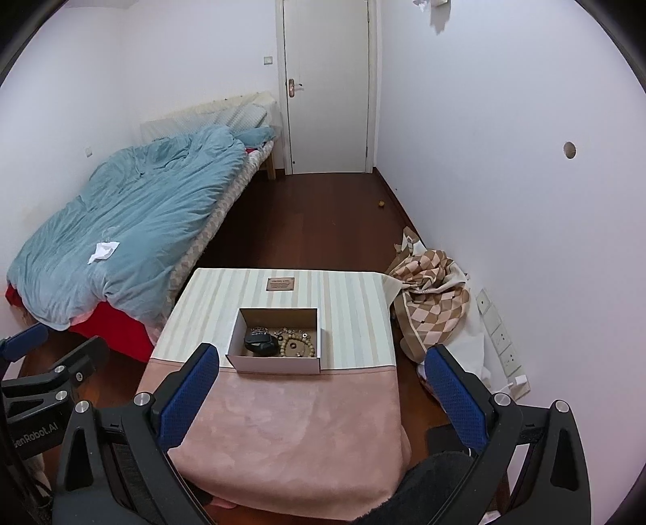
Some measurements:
Query: I want the one farther from the camera, the spot at pixel 449,445 or the spot at pixel 397,162.
Result: The spot at pixel 397,162
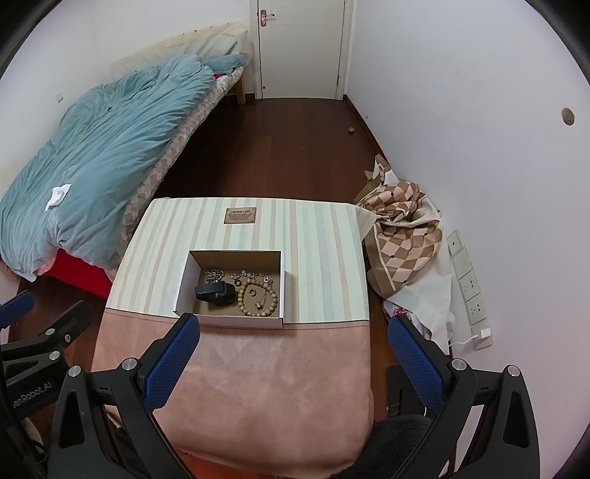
Query: I want the one farther from the camera, the spot at pixel 252,431 or the spot at pixel 285,290.
Result: The spot at pixel 285,290
